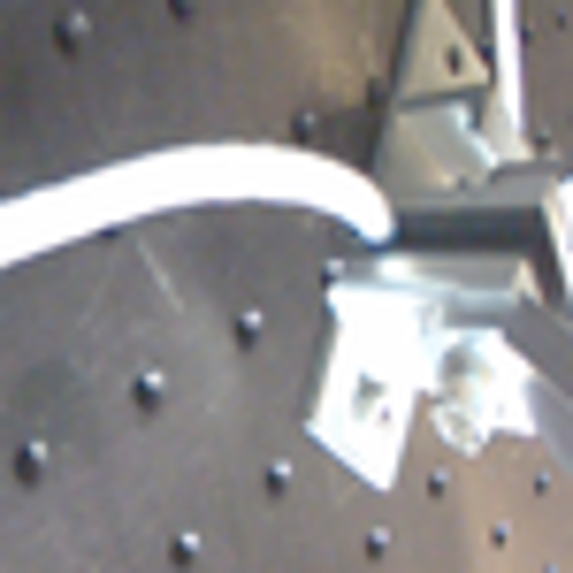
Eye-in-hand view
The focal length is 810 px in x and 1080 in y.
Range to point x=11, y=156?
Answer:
12.7 centimetres
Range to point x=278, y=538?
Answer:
16.8 centimetres
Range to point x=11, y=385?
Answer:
12.7 centimetres
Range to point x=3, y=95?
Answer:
12.6 centimetres
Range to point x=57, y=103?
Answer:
13.3 centimetres
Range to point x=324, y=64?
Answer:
17.7 centimetres
